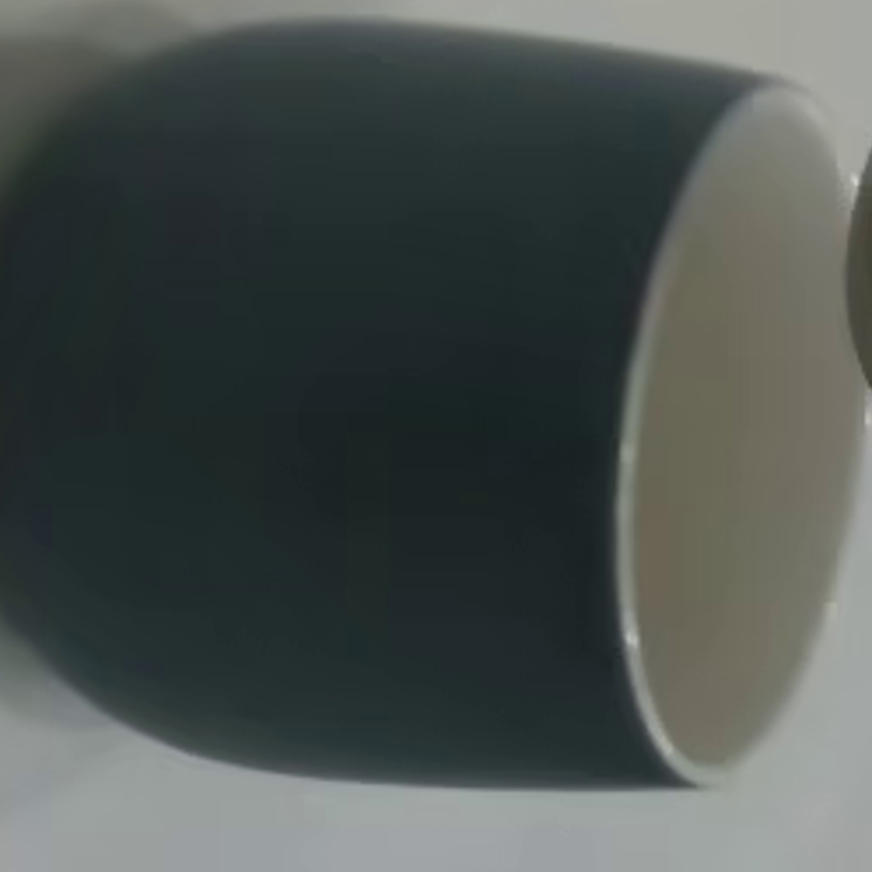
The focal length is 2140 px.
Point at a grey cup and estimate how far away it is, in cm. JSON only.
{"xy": [323, 393], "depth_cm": 22.7}
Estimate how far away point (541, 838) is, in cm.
43.4
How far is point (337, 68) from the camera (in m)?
0.248
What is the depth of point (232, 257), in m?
0.234
